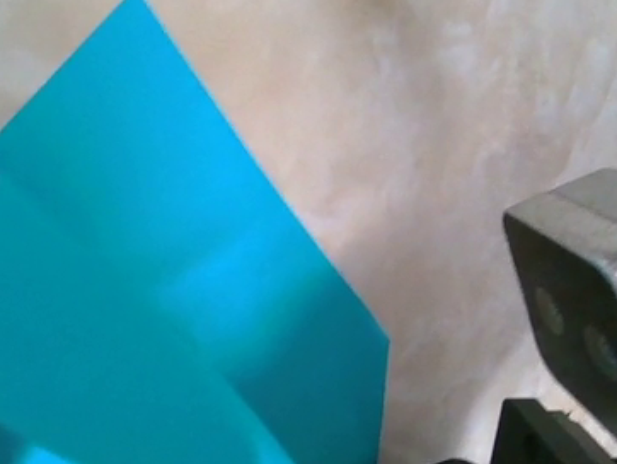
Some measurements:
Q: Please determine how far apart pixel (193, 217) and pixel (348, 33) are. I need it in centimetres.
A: Straight line: 5.7 centimetres.
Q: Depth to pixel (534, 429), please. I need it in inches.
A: Close to 6.3 inches.
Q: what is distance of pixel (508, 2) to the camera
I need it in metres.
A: Maybe 0.199 metres.
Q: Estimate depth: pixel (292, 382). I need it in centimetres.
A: 14.5 centimetres or so.
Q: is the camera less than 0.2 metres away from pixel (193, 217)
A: yep
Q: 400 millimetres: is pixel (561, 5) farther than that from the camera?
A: nope
